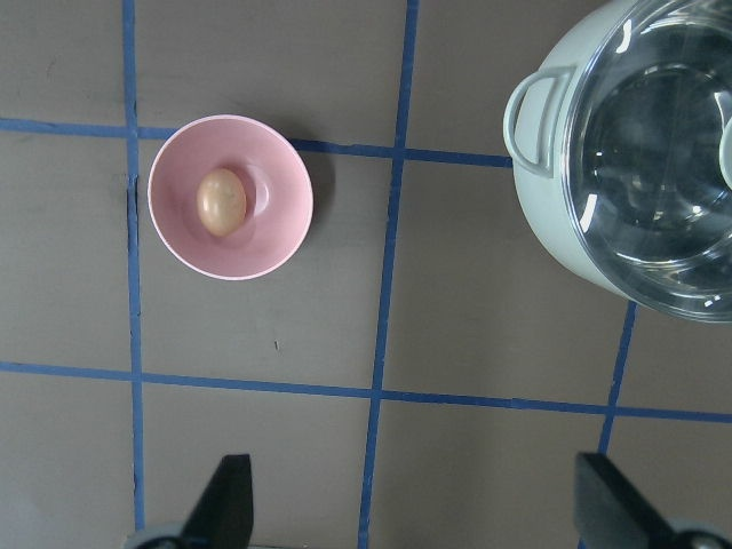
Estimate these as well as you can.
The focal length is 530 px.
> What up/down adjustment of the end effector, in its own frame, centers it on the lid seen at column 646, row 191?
up by 9.7 cm
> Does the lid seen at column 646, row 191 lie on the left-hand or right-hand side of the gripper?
right
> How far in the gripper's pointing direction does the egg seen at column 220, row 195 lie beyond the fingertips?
30.3 cm
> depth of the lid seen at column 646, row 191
42.8 cm
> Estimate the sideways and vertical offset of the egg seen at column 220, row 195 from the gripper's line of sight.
left by 14.0 cm; up by 9.6 cm
